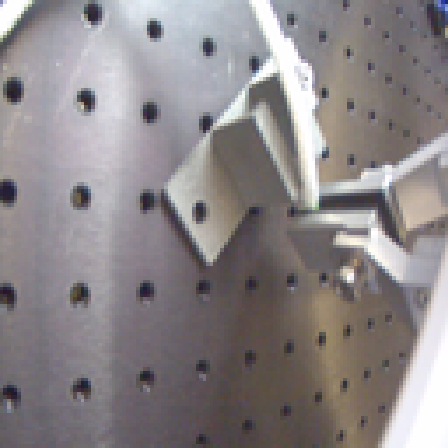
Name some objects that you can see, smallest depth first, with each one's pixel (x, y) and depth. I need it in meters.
silver metal screw: [351, 281]; 0.105 m
gray metal bracket: [351, 246]; 0.106 m
gray metal bracket: [246, 159]; 0.137 m

